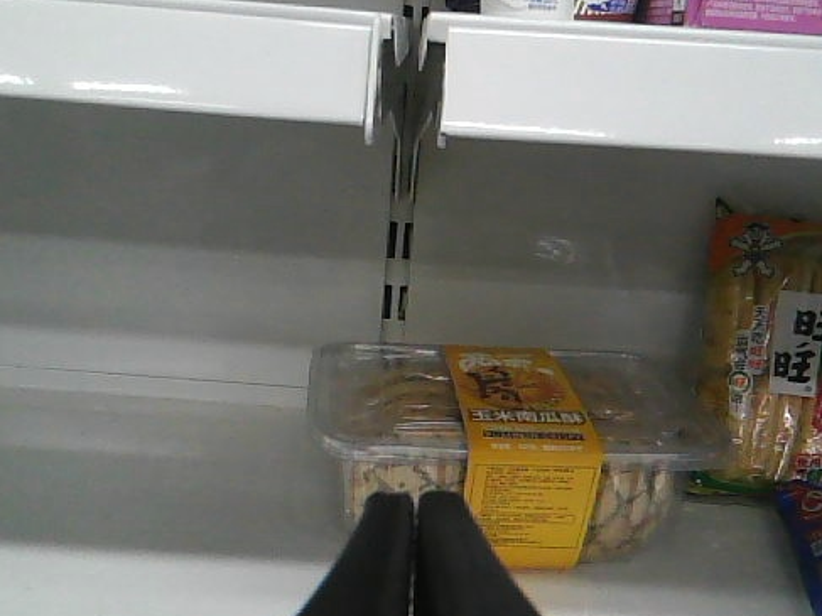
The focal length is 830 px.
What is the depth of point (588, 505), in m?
0.460
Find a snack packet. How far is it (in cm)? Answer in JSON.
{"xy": [792, 286], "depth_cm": 56.9}
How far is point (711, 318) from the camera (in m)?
0.597
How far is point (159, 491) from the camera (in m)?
0.544
